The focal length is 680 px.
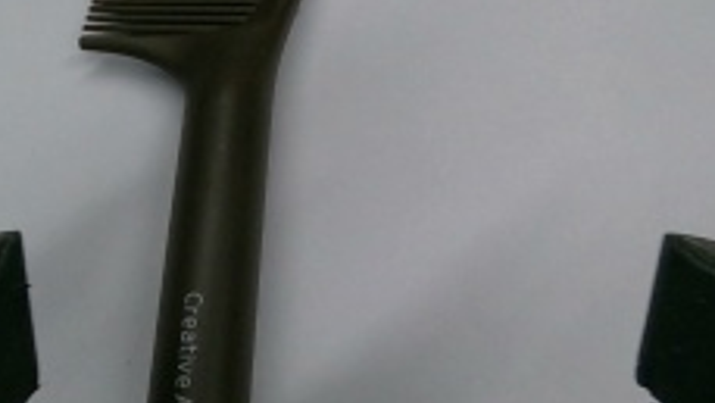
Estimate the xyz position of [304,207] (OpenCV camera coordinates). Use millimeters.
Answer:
(-12, 2, 148)

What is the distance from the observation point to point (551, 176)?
15.9 centimetres

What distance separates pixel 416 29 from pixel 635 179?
61 millimetres

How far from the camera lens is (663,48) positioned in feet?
0.574

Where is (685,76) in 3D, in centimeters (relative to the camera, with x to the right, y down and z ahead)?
(7.8, -2.9, 17.3)

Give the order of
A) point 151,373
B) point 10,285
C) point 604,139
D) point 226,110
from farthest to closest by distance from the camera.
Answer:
point 604,139 > point 226,110 > point 151,373 > point 10,285

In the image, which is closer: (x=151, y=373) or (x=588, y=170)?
(x=151, y=373)

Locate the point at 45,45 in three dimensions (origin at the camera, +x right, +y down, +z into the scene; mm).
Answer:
(-74, -37, 157)

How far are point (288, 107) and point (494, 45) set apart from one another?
5.2 cm

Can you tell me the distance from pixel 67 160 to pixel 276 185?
0.154 ft

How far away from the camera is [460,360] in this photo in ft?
0.460

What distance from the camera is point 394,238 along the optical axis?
14.8 cm

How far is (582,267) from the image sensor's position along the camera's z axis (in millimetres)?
151

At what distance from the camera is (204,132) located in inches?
5.48

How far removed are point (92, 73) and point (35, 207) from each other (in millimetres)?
35

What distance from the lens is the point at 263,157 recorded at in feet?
0.470

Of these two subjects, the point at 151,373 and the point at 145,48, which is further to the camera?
the point at 145,48

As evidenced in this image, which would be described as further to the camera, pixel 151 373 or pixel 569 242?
pixel 569 242

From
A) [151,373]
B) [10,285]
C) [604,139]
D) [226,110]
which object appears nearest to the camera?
[10,285]

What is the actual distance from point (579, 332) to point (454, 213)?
0.036 meters

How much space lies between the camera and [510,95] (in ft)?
0.542

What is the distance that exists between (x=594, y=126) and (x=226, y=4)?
0.089 metres

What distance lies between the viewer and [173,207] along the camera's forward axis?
0.135 meters
